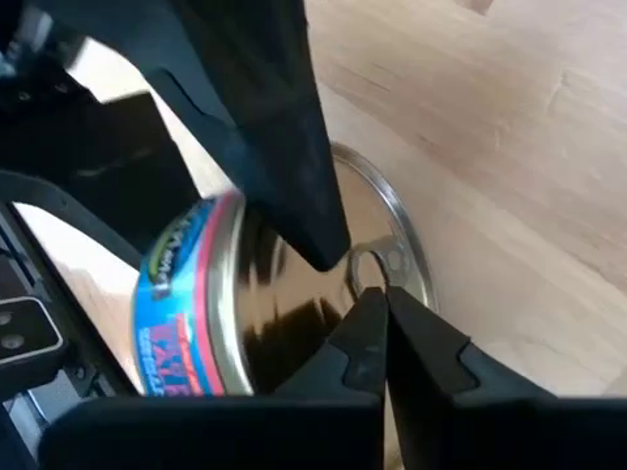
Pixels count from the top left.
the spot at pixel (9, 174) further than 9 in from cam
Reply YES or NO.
NO
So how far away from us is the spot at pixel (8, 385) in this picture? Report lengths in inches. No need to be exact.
It's roughly 9 in from the lens.
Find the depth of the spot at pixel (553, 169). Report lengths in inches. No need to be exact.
About 5 in.
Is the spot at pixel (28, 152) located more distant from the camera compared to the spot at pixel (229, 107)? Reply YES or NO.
YES
